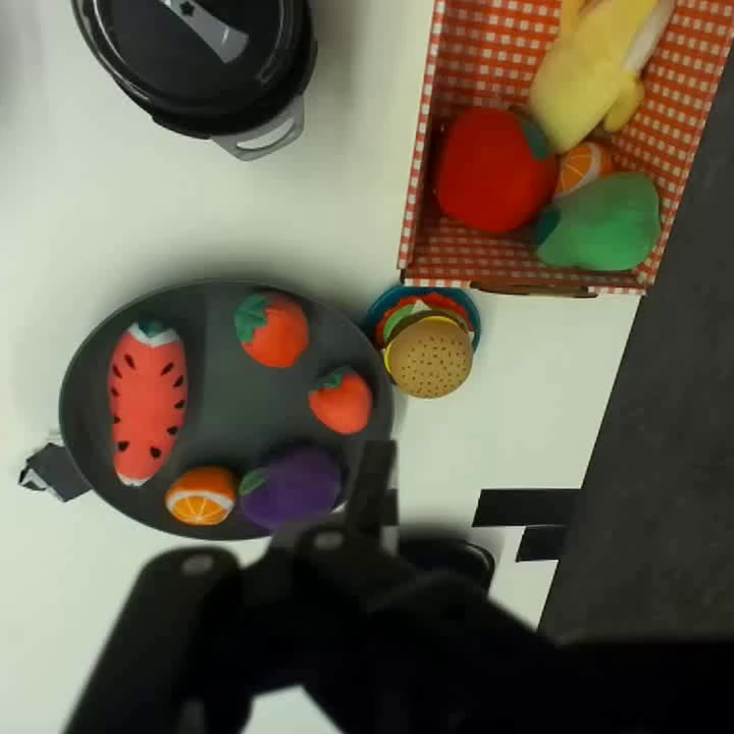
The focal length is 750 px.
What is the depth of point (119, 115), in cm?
48.3
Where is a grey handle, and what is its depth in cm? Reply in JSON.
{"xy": [292, 115], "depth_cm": 43.3}
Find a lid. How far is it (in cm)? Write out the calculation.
Location: (197, 54)
Endpoints: (97, 57), (295, 57)
Apparent span = 295 − 97 = 198 px
Real span ≈ 10.1 cm
Distance from the camera = focal length × real span ÷ apparent span = 750 × 10.1 ÷ 198 = 38.3 cm
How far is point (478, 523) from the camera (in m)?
0.744
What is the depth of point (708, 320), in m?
1.639
